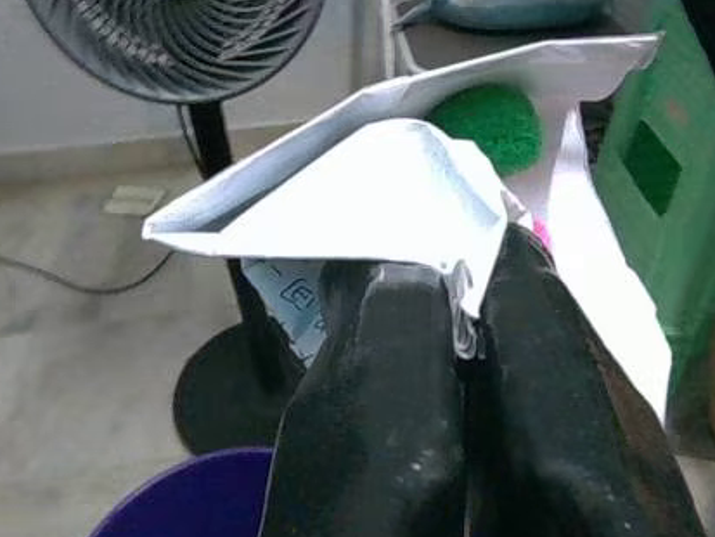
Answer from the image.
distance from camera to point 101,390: 1.09 m
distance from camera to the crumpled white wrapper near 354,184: 0.09 m
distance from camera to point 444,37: 1.06 m
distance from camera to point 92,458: 1.01 m
